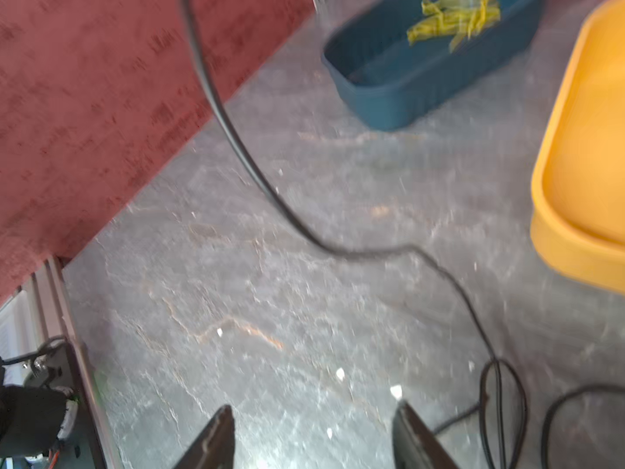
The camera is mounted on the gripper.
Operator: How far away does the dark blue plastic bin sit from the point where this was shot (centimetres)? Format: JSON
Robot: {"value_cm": 31.0}
